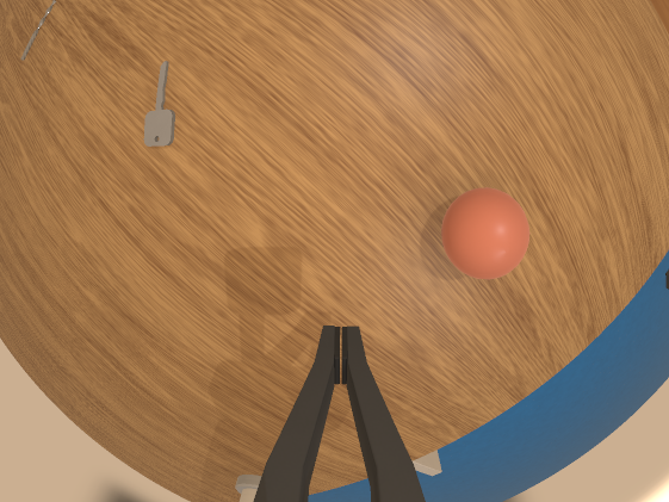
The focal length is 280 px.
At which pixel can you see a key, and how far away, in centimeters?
(160,117), 14.0 centimeters

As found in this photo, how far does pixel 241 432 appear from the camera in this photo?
25.6cm

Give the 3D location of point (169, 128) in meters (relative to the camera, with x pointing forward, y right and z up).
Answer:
(0.143, -0.104, 0.077)

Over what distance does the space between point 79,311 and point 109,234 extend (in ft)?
0.438

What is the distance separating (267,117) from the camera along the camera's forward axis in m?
0.144

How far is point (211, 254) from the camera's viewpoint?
177mm

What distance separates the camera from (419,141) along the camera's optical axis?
144mm

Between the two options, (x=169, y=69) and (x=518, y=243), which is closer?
(x=518, y=243)

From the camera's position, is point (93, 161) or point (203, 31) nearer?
point (203, 31)

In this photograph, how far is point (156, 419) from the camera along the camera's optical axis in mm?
272

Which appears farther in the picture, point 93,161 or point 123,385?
point 123,385

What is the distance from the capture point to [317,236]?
0.551ft

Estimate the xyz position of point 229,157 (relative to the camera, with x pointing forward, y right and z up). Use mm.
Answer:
(153, -63, 56)

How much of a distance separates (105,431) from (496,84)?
741mm

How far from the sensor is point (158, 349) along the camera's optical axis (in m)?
0.217

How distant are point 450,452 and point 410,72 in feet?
7.296

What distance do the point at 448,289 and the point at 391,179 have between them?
0.083m

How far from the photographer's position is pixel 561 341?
0.624 ft

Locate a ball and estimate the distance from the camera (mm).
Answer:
(485,233), 114 mm
